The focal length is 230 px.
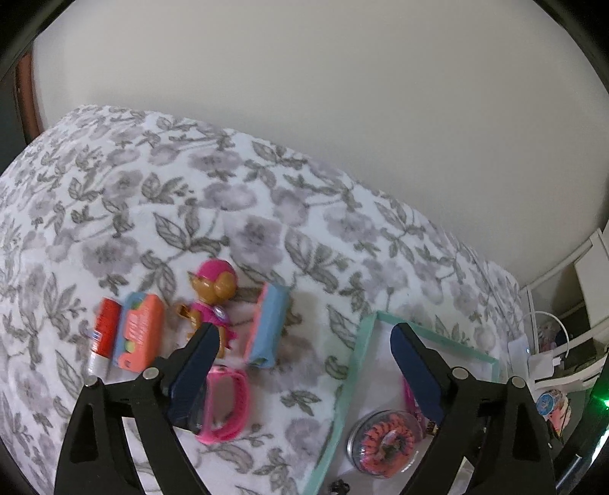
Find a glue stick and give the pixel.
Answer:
(103, 335)

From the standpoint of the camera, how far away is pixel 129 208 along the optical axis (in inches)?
8.43

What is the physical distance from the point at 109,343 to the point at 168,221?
0.468 feet

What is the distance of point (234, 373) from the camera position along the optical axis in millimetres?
160

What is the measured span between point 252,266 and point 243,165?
0.159 meters

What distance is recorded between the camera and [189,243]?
0.223 m

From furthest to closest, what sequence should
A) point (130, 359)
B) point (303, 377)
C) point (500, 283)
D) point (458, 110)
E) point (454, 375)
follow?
1. point (500, 283)
2. point (458, 110)
3. point (303, 377)
4. point (130, 359)
5. point (454, 375)

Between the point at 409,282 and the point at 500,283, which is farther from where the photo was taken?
the point at 500,283

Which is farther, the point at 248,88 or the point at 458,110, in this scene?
the point at 248,88

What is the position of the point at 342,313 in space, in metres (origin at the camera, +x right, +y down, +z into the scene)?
(0.040, 0.052, 0.232)

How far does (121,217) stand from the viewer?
208 millimetres

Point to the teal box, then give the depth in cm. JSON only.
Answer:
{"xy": [356, 366], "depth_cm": 18.5}

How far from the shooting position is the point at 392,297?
255 mm

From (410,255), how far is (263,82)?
34.2 centimetres

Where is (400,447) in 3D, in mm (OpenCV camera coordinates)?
(86, 164, 145)

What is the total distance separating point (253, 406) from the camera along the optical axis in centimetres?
16.5

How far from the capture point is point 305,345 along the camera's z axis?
206 millimetres

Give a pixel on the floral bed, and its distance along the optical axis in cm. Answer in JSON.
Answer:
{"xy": [228, 213], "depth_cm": 23.8}

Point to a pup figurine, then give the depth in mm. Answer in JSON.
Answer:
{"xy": [211, 297], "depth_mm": 178}

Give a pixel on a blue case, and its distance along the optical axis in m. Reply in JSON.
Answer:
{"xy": [267, 328], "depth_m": 0.166}

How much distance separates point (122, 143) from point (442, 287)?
55.5 centimetres

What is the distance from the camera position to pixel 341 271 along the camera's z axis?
246mm

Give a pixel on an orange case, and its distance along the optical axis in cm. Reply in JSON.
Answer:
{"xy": [139, 337], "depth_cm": 14.7}
